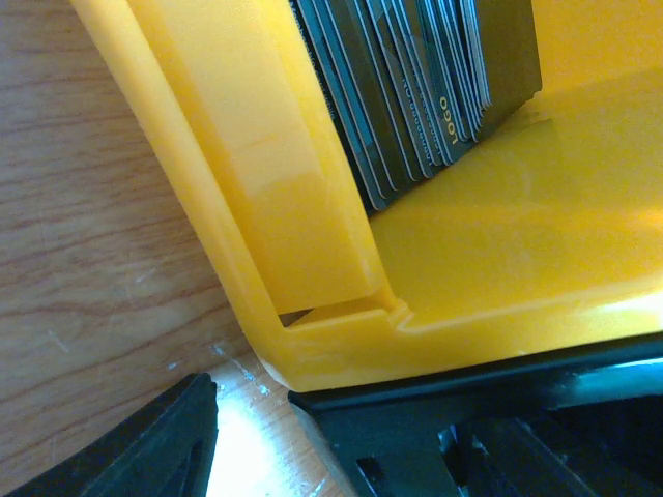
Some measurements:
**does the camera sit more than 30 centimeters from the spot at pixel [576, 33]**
Nope.

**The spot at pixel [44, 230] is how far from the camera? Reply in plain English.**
About 7.3 centimeters from the camera.

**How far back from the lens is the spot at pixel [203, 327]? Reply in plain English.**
Somewhere near 9.1 centimeters.

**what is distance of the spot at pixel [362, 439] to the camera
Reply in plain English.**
About 7.3 centimeters from the camera.

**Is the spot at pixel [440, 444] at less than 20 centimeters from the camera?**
Yep.

